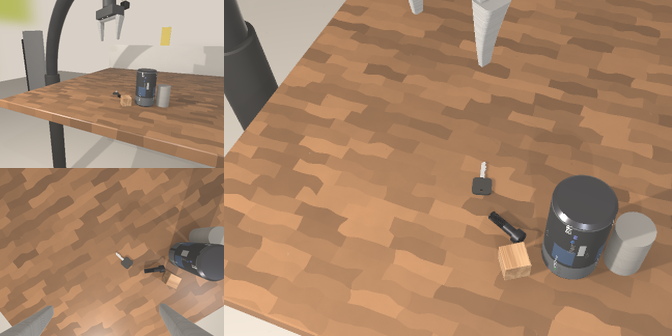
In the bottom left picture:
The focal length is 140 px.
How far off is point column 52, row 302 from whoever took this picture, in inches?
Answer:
about 14.2 in
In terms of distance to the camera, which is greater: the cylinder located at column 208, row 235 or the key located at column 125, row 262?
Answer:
the key
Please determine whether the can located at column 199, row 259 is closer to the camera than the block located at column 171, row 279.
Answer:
yes
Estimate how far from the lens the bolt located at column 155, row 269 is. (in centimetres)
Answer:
about 34.2 cm
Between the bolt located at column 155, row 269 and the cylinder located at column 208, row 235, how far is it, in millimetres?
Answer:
about 133 mm
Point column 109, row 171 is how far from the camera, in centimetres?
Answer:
about 32.9 cm
